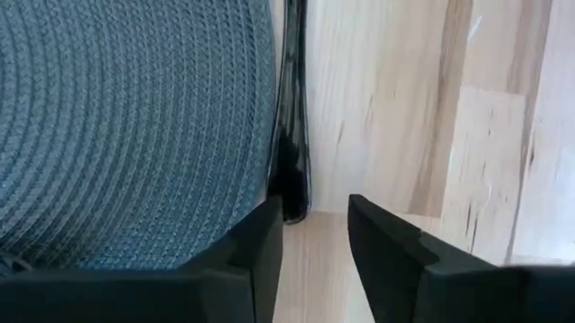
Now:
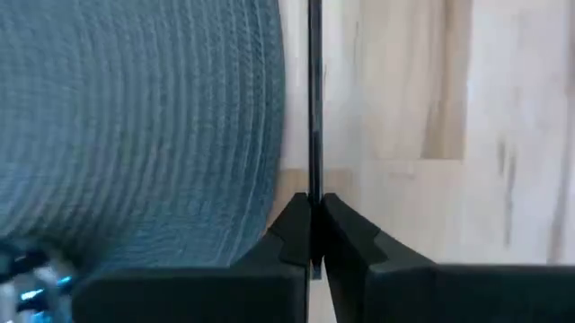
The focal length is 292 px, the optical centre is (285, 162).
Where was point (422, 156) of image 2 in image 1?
[409, 210]
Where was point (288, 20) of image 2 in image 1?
[320, 82]
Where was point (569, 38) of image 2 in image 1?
[522, 134]
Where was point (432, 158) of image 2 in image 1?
[417, 214]
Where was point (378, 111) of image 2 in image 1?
[380, 168]
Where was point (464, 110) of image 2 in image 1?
[445, 177]
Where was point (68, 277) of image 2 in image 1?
hidden
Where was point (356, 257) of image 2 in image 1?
on the gripper
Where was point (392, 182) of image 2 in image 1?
hidden
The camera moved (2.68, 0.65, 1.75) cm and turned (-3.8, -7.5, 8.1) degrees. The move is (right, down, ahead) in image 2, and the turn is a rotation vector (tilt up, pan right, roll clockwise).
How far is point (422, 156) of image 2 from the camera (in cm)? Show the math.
Match in image 1: (409, 210)
Lens distortion: small
With the camera's turn undone = (409, 210) rotated by (3.8, 7.5, -8.1) degrees = (461, 171)
Disparity in x = 461 - 422 = 39 px
Pixels from centre = 461 - 285 = 176 px
Depth = (focal length × move right - pixels from centre × move ahead) / disparity = (292 × 2.68 - 176 × 1.75) / 39 = (782.56 - 308) / 39 = 474.56 / 39 = 12.2 cm
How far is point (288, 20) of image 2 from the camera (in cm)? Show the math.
Match in image 1: (320, 82)
Lens distortion: small
With the camera's turn undone = (320, 82) rotated by (3.8, 7.5, -8.1) degrees = (347, 52)
Disparity in x = 347 - 288 = 59 px
Pixels from centre = 347 - 285 = 62 px
Depth = (focal length × move right - pixels from centre × move ahead) / disparity = (292 × 2.68 - 62 × 1.75) / 59 = (782.56 - 108.5) / 59 = 674.06 / 59 = 11.4 cm
